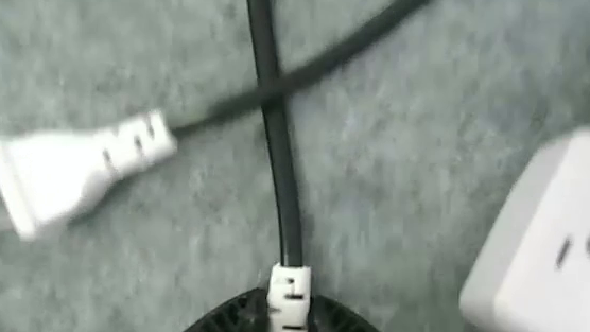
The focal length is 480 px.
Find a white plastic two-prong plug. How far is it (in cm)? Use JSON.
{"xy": [51, 175], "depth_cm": 10.4}
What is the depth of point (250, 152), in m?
0.115
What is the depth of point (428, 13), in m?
0.112
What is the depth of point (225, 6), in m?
0.110
